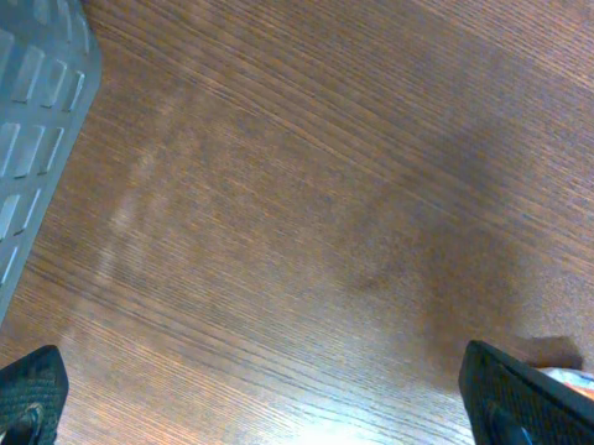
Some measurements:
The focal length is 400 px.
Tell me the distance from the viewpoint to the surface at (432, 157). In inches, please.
10

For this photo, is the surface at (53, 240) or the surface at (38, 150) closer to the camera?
surface at (38, 150)

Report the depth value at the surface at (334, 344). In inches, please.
11

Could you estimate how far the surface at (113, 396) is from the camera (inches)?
11

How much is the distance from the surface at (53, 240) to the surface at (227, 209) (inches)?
5

